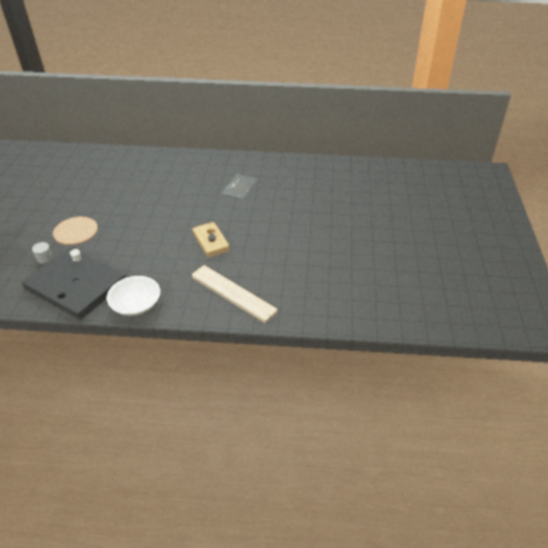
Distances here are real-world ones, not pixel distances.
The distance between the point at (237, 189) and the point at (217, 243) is 21 centimetres.
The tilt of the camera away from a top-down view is 47 deg.
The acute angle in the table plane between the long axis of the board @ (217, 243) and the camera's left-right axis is 64 deg.
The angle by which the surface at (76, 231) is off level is 0 deg.
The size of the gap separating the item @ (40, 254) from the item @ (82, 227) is 3 centimetres.
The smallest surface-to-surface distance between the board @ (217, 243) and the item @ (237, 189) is 12 centimetres.
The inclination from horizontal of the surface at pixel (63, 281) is 0 deg.
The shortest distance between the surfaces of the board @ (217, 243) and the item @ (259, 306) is 3 centimetres.
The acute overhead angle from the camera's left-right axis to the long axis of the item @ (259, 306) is 40 deg.
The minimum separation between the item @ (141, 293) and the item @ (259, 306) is 7 centimetres.
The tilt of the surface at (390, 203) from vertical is 90 deg.
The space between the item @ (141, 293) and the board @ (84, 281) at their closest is 1 centimetre.
